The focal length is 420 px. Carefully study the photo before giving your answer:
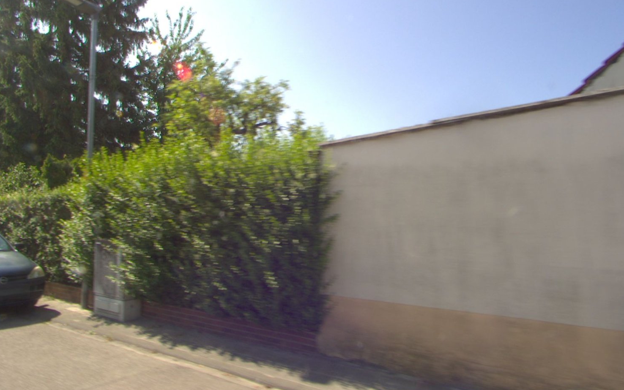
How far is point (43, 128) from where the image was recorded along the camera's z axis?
2180cm

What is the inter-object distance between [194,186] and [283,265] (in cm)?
156

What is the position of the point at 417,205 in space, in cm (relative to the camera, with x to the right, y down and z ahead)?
(103, 10, 417)

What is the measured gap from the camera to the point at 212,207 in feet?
16.8

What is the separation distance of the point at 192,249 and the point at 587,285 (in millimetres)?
4148

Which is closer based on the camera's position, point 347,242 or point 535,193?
point 535,193

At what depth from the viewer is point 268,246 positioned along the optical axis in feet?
16.0

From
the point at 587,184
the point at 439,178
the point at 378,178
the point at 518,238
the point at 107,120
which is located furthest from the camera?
the point at 107,120

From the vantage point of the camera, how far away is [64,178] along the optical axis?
1285 cm

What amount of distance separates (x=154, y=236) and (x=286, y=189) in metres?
2.18

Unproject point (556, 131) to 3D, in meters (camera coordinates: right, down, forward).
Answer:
(2.04, -0.51, 3.62)

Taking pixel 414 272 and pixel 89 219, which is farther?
pixel 89 219

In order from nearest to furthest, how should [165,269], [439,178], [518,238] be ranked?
[518,238]
[439,178]
[165,269]

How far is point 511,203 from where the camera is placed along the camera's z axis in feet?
12.3

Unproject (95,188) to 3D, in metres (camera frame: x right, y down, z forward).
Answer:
(-3.51, -0.10, 6.54)

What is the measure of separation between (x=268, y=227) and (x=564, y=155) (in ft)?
9.71

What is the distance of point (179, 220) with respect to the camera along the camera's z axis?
18.1 feet

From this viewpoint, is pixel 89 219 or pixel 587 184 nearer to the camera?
pixel 587 184

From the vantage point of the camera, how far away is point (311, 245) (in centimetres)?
456

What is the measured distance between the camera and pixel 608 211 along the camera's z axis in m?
3.40

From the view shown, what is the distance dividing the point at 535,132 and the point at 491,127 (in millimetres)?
341

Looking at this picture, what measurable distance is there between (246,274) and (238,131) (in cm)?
246

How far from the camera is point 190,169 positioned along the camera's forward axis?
585cm
